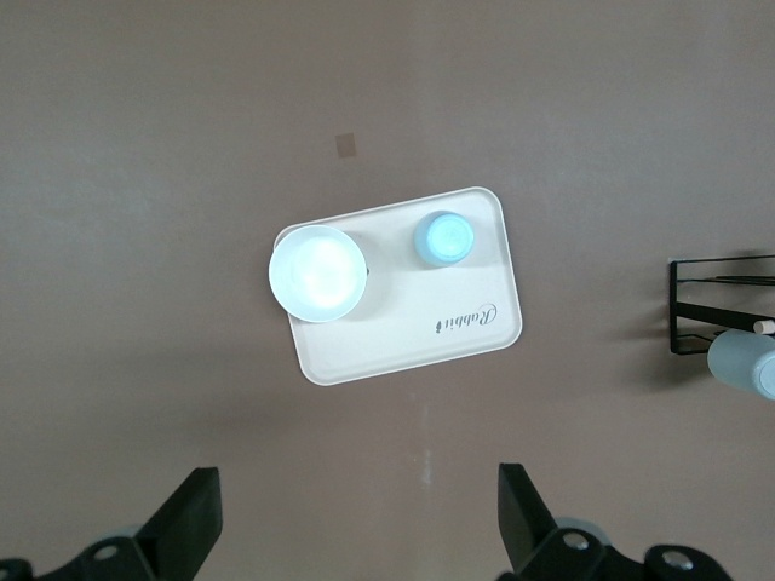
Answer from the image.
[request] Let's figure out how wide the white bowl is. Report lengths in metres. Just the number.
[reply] 0.119
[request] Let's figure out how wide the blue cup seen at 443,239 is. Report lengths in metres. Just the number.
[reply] 0.075
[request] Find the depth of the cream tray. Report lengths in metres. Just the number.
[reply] 0.638
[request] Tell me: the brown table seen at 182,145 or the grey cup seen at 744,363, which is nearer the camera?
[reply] grey cup
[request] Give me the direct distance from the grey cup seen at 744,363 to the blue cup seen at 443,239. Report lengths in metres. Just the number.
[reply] 0.353
